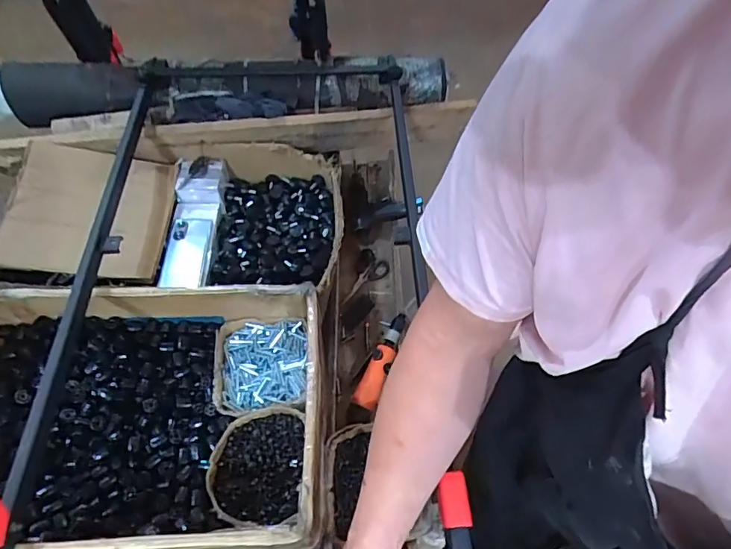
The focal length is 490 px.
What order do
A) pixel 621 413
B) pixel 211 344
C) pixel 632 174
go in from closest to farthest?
pixel 632 174 → pixel 621 413 → pixel 211 344

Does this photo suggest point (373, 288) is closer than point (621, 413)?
No

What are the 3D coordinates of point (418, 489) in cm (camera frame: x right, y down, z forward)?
(5.0, 20.1, 46.1)

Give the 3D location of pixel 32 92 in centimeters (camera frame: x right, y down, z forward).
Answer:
(-75.1, -41.2, 111.5)

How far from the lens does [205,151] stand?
103.9 cm

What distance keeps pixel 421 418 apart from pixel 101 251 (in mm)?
590

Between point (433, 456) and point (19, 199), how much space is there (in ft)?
2.907

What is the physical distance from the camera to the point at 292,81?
1057 millimetres

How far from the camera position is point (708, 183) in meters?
0.223

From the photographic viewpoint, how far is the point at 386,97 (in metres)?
1.046

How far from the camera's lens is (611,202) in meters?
0.263

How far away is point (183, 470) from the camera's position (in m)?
0.709

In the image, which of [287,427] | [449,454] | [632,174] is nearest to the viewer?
[632,174]

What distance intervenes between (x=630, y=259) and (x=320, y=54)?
3.502 feet

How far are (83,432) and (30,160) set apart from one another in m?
0.549

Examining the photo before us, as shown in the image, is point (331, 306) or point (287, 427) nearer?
point (287, 427)

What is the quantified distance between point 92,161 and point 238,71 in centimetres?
34.7

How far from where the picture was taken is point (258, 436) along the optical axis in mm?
732

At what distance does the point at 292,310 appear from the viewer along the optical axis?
0.819 metres

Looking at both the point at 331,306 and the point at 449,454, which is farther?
the point at 331,306

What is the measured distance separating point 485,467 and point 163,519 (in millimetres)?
436

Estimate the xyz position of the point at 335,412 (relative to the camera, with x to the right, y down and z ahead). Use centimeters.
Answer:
(-5.2, 23.7, 84.6)

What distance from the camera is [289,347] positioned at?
0.805 meters
